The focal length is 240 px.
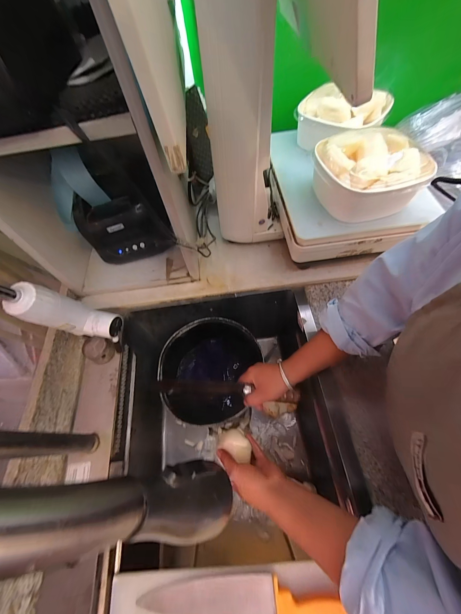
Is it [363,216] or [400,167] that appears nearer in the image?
[400,167]

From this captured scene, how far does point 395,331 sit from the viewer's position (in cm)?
32.8

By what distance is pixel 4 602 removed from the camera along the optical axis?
29.9 centimetres

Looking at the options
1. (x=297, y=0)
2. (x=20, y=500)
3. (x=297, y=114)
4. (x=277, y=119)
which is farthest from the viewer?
(x=277, y=119)

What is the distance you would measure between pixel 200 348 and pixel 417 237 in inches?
19.74

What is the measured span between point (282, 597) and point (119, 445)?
11.64 inches

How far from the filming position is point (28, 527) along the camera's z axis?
0.09 m

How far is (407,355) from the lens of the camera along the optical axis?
0.832 feet

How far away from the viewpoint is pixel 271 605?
0.971 ft

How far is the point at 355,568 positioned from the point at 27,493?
0.955 ft

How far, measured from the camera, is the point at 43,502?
0.09 m

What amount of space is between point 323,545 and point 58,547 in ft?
0.99

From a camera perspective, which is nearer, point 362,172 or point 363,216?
point 362,172

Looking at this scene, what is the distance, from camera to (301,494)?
1.036ft

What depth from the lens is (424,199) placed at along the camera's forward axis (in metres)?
0.41

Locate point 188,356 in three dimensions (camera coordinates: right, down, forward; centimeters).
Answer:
(-10.8, 12.9, 63.4)

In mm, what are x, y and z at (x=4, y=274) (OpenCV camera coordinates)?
(-505, -72, 545)

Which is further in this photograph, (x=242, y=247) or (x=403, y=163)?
(x=242, y=247)

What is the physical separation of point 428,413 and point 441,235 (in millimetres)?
168

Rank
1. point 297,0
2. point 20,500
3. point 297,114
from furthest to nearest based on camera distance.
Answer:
point 297,114 > point 297,0 > point 20,500

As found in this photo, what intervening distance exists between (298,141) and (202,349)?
20.45 inches

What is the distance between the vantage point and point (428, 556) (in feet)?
0.71

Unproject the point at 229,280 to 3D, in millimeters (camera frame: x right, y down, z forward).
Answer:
(-1, -55, 513)
